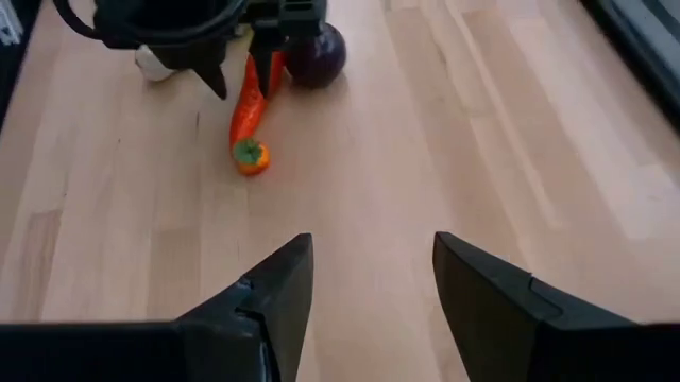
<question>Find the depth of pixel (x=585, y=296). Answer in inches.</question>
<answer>11.1</answer>
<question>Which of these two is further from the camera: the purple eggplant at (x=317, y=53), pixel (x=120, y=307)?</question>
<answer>purple eggplant at (x=317, y=53)</answer>
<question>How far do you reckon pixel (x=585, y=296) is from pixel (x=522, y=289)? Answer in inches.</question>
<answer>11.1</answer>
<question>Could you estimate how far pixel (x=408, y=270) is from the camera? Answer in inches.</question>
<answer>11.9</answer>
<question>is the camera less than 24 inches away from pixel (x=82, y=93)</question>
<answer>yes</answer>
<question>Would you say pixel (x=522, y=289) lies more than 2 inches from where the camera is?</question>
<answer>yes</answer>
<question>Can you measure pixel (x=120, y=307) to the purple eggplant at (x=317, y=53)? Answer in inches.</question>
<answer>12.0</answer>
